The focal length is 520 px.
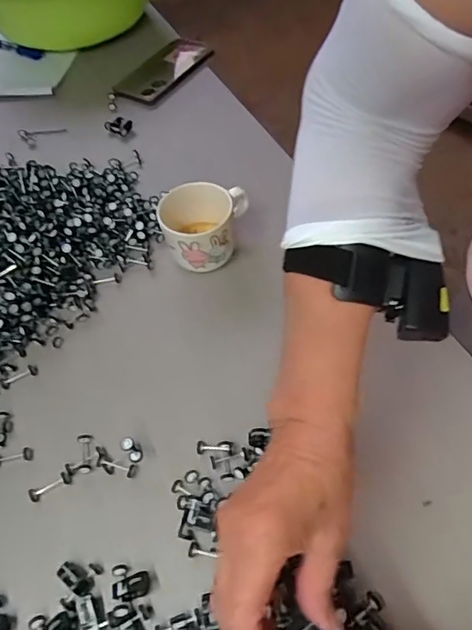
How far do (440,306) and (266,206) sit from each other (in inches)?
11.52

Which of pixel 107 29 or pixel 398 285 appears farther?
pixel 107 29

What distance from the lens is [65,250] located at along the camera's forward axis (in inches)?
21.03

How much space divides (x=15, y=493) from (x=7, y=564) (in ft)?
0.170

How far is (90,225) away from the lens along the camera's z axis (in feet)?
1.770

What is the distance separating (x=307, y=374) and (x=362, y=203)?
4.18 inches

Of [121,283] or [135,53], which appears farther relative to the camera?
[135,53]

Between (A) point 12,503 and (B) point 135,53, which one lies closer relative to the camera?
(A) point 12,503

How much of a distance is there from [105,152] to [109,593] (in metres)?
0.514

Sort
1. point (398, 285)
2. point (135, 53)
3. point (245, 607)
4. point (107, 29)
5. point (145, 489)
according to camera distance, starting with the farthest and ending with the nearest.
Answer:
point (107, 29) → point (135, 53) → point (145, 489) → point (398, 285) → point (245, 607)

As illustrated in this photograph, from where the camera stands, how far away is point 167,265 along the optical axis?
1.802 ft

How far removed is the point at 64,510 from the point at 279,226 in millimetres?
340

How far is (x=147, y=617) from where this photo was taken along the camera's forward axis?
36.8cm

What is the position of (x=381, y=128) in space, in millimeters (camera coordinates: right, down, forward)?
(84, -108, 292)

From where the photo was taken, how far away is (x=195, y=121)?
665 millimetres

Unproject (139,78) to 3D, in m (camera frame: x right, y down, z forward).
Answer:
(-0.136, -0.336, 0.726)

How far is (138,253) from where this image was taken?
0.553 m

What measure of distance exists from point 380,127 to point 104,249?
1.132 feet

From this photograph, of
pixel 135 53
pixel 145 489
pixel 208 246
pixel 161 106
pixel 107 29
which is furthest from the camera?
pixel 107 29

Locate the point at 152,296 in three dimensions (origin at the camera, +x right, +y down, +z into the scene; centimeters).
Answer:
(-8.5, -2.0, 53.6)

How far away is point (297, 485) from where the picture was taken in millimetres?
282

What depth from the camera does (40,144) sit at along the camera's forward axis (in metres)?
0.676

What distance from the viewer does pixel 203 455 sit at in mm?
428
